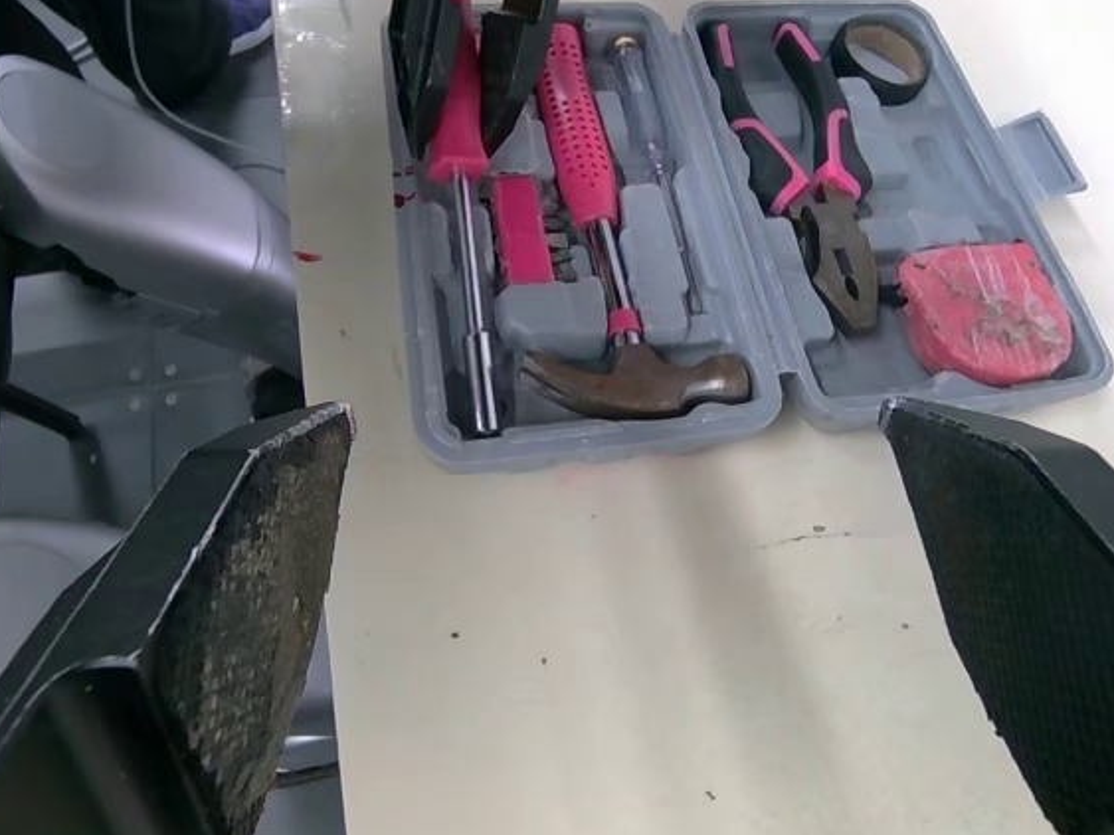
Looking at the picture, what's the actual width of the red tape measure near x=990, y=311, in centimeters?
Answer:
5.8 cm
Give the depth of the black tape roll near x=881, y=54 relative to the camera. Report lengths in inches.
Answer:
12.9 in
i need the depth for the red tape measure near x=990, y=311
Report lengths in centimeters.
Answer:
27.4 cm
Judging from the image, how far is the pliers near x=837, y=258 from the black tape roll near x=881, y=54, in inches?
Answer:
4.5 in
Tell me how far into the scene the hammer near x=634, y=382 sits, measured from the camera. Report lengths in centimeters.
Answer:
25.0 cm
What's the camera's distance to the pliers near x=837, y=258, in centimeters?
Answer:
27.9 cm
